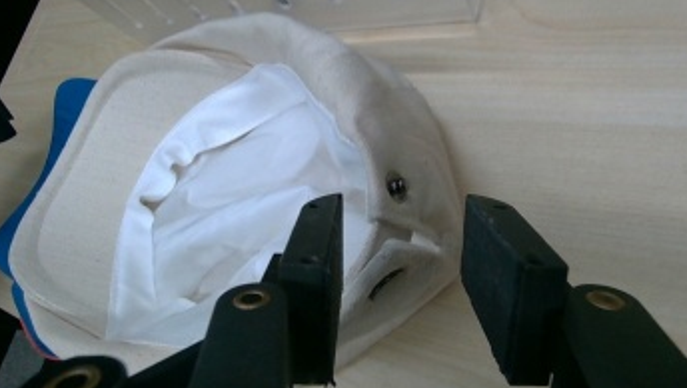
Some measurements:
Operator: Tell me the distance from the viewpoint to pixel (658,109).
Robot: 17.2 cm
Operator: How far is the small metal eyelet @ (396,185) from where the picture was taken?
Robot: 11.0 cm
Operator: How far does pixel (570,117) lie from the point of view of this shot?
Robot: 18.9 cm
